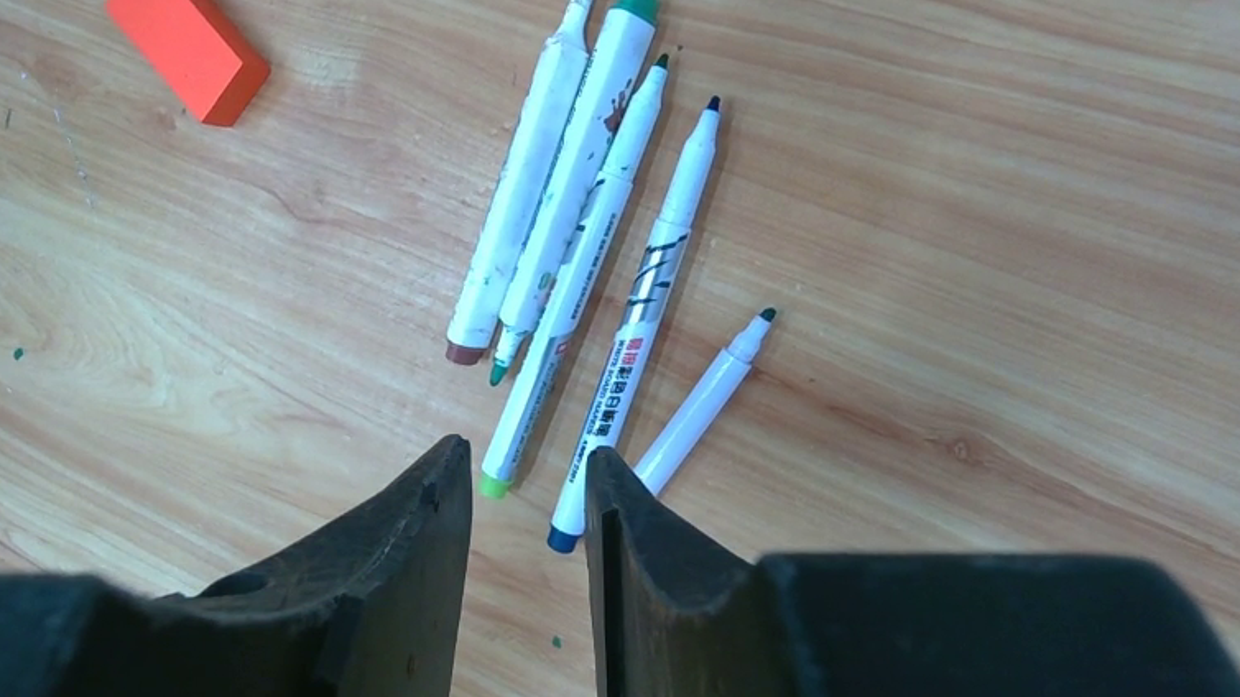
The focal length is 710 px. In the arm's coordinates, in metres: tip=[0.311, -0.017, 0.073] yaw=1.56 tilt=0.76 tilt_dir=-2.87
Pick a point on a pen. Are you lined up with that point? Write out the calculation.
Pen: at (670, 235)
Going straight down, the gripper lands at: (589, 401)
Error right in the image ≈ 0.023 m
Error up in the image ≈ 0.047 m
Image right, in the arm's axes = (cos(yaw), sin(yaw)) = (cos(1.56), sin(1.56)) = (0.011, 1.000)
Image up, in the arm's axes = (-sin(yaw), cos(yaw)) = (-1.000, 0.011)
Move = error right * image right + error up * image up = 0.023 * (0.011, 1.000) + 0.047 * (-1.000, 0.011) = (-0.047, 0.024) m
New position = tip + move = (0.311, -0.017) + (-0.047, 0.024) = (0.264, 0.007) m
Distance to move = sqrt((-0.047)^2 + 0.024^2) = 0.053 m
Lined up (within 0.02 m)? 0.053 >= 0.02, so no
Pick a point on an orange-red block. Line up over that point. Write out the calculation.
Orange-red block: at (185, 36)
Going straight down, the gripper lands at: (589, 401)
Error right in the image ≈ -0.122 m
Error up in the image ≈ 0.109 m
Image right, in the arm's axes = (cos(yaw), sin(yaw)) = (cos(1.56), sin(1.56)) = (0.011, 1.000)
Image up, in the arm's axes = (-sin(yaw), cos(yaw)) = (-1.000, 0.011)
Move = error right * image right + error up * image up = -0.122 * (0.011, 1.000) + 0.109 * (-1.000, 0.011) = (-0.110, -0.121) m
New position = tip + move = (0.311, -0.017) + (-0.110, -0.121) = (0.201, -0.138) m
Distance to move = sqrt((-0.110)^2 + (-0.121)^2) = 0.164 m
Lined up before moving (within 0.02 m)? 0.164 >= 0.02, so no
